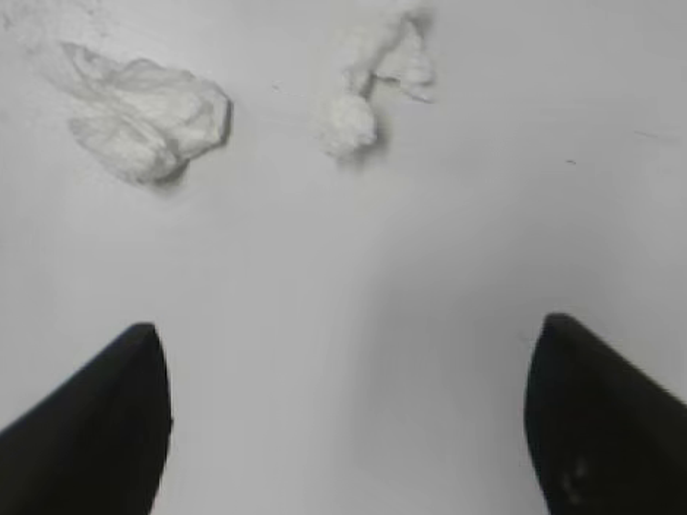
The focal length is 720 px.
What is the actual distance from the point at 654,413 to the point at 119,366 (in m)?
0.071

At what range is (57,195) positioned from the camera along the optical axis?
1.027ft

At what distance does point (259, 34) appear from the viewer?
1.012ft

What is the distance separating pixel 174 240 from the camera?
31.8 cm

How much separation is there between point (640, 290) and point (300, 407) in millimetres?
166

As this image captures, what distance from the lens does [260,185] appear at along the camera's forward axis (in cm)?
31.7

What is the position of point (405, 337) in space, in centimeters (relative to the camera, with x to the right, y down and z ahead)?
(2.8, 3.6, 32.9)

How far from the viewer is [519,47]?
1.033 ft

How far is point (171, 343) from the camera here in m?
0.323

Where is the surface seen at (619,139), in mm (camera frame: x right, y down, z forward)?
(125, -53, 323)

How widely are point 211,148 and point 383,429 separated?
14.9cm

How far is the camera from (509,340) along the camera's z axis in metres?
0.332

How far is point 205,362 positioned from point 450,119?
15.5 centimetres

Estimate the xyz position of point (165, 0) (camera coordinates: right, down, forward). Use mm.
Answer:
(-76, -110, 305)

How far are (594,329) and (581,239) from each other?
0.141 feet

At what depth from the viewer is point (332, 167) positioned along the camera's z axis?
0.317m

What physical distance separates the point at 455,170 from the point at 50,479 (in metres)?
0.263

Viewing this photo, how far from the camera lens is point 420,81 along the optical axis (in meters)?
0.314
